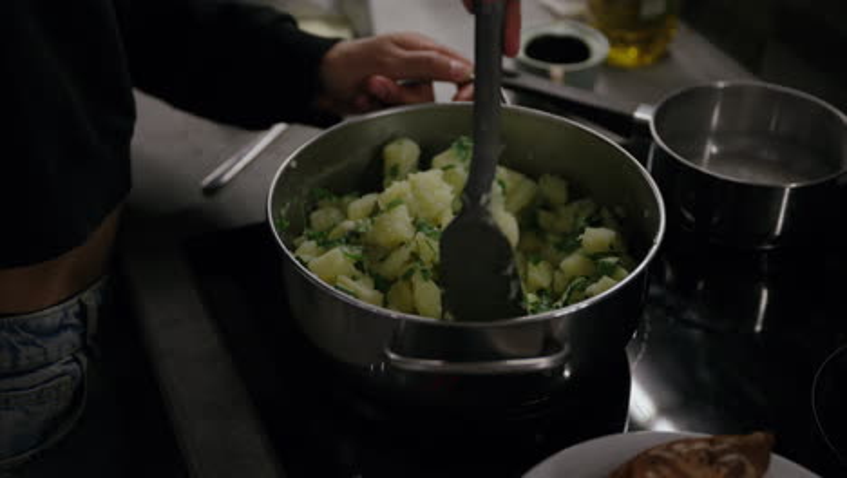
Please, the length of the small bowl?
7.7 centimeters
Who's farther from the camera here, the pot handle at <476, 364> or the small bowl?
the small bowl
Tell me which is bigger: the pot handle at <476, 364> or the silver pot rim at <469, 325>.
the silver pot rim
